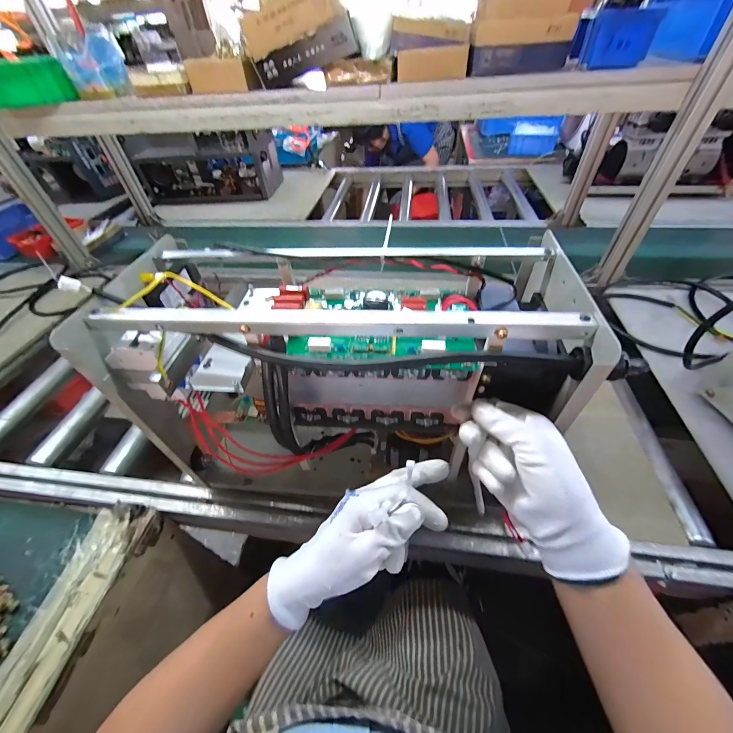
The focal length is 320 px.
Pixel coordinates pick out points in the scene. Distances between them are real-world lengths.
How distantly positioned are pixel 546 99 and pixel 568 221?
0.516 metres

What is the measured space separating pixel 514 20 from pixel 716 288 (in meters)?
0.734

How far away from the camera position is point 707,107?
1.825ft

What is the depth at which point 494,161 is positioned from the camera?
5.225 feet

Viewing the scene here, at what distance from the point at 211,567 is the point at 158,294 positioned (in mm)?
539

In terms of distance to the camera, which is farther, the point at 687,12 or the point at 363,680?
the point at 687,12

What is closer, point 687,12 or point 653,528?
point 653,528

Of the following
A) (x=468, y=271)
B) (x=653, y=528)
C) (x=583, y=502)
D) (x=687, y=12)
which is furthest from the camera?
(x=687, y=12)

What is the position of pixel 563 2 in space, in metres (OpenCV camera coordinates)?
(0.345, -0.636, 0.559)

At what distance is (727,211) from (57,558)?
73.06 inches

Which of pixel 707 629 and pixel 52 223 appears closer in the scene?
pixel 707 629

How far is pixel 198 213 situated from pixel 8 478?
3.940 feet

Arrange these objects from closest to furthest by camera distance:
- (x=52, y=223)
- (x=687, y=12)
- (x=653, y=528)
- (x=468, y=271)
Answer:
(x=468, y=271), (x=653, y=528), (x=687, y=12), (x=52, y=223)

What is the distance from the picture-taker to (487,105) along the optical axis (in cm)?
62.7

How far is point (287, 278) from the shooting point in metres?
0.375

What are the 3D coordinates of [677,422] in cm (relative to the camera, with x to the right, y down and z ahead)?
(54.8, 9.9, 56.3)

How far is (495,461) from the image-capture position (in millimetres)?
270

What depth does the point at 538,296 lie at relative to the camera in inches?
14.15

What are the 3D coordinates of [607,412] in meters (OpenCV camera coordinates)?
(0.413, 0.079, 0.548)

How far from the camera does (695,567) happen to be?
40.2cm

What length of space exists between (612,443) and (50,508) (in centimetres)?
86.8

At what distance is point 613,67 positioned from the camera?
567 mm

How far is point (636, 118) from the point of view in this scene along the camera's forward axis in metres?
1.092
